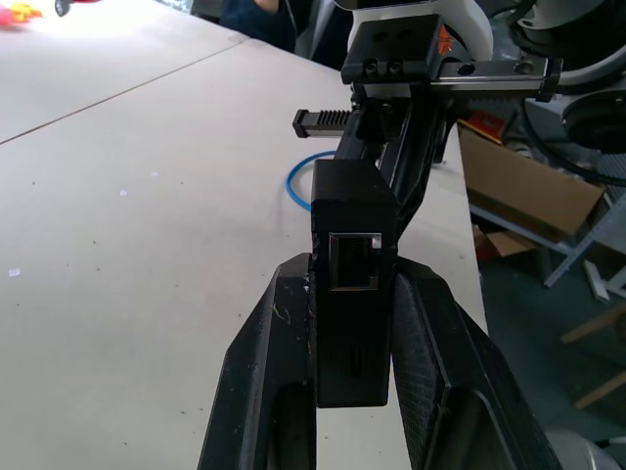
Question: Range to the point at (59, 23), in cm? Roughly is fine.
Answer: 49cm

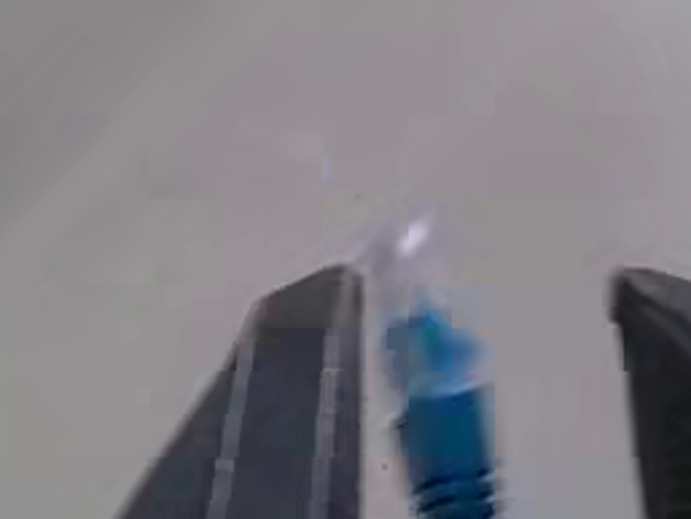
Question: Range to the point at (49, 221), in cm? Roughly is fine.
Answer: 18cm

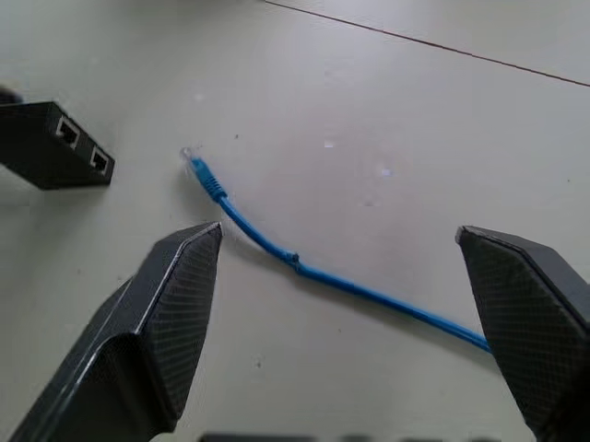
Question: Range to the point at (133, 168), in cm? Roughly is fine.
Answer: 22cm

